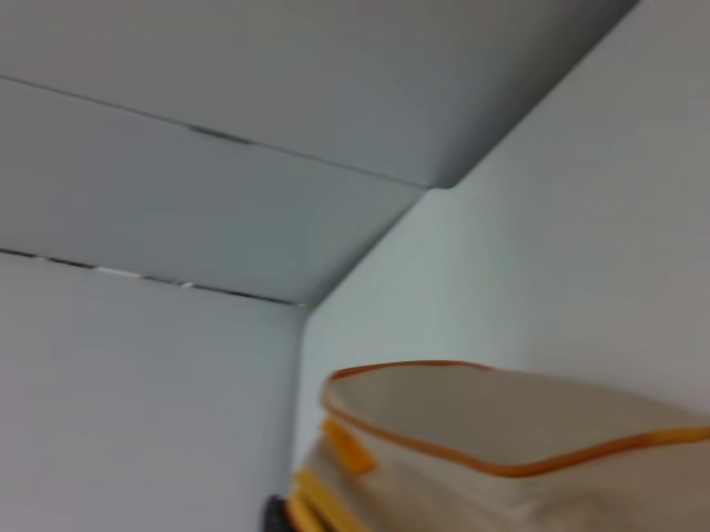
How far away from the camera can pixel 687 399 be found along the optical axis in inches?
11.21

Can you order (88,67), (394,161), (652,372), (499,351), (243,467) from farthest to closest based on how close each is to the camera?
(243,467) > (394,161) > (88,67) > (499,351) > (652,372)

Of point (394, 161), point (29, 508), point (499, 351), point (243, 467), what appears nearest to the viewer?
point (499, 351)

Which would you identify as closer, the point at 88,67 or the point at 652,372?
the point at 652,372

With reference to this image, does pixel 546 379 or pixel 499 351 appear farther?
pixel 499 351

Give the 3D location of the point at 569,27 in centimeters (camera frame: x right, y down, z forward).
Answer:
(12.7, -14.8, 41.6)

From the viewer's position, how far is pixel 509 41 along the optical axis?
43.1 cm

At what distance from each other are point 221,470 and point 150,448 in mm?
91

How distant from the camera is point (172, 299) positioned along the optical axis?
895 mm

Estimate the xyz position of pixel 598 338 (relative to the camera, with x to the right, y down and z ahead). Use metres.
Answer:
(0.121, 0.036, 0.346)

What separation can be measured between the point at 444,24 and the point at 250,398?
1.970 ft

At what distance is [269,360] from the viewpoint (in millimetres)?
912

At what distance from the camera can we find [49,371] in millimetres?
814

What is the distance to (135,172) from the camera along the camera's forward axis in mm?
624

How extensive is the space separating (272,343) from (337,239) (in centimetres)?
25.0

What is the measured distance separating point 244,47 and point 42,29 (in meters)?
0.135

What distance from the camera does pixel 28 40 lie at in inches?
18.24

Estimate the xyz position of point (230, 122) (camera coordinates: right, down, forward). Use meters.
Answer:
(-0.105, -0.116, 0.536)

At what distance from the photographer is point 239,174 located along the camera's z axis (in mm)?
614

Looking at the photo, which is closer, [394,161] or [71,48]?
[71,48]

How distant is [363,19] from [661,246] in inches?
8.92

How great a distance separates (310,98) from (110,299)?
0.494m

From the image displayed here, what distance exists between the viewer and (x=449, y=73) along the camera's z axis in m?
0.463
